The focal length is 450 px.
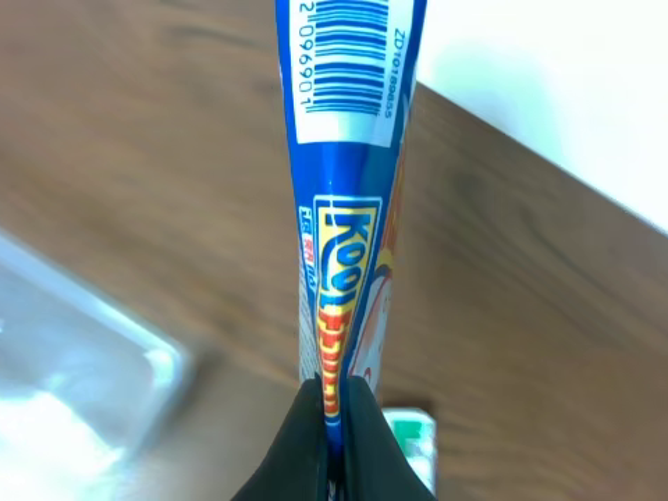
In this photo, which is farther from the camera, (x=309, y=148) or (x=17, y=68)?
(x=17, y=68)

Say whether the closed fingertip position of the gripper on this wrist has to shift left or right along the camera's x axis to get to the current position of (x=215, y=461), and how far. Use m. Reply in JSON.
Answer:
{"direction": "left", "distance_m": 0.098}

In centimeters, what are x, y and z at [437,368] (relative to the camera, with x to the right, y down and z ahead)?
(9.8, 11.0, 42.5)

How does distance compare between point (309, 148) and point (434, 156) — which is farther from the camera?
point (434, 156)

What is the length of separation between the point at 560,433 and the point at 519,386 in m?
0.06

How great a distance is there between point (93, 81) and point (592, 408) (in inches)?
22.77

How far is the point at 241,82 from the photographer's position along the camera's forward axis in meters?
0.45

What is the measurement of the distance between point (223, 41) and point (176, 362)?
318 millimetres

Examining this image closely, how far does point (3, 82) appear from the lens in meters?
0.41

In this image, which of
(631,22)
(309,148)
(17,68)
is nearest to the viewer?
(309,148)

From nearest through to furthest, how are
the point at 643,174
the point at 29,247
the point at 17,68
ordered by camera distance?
the point at 29,247 → the point at 17,68 → the point at 643,174

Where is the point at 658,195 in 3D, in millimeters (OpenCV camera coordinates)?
(337, -57, 464)

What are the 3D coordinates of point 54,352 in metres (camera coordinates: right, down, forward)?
(-0.229, 0.084, 0.368)

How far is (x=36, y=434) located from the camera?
0.35 meters

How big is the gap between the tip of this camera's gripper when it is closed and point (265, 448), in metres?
0.32

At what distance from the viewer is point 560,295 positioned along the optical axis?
1.527ft

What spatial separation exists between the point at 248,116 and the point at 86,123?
0.484ft

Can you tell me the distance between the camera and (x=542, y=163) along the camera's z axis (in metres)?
0.50

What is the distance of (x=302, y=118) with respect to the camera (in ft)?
0.25

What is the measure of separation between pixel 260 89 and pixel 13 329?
307mm

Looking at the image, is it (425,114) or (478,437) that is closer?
(478,437)

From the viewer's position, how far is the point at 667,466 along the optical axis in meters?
0.45

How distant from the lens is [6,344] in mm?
363

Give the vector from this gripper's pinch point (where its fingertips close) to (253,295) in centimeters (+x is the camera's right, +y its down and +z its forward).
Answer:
(-7.2, 0.6, 31.3)

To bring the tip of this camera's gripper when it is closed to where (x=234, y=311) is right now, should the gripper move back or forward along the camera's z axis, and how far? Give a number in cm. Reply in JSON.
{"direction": "forward", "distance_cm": 30.7}

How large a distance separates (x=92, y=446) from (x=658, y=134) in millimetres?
552

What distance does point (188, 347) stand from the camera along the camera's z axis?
1.273 ft
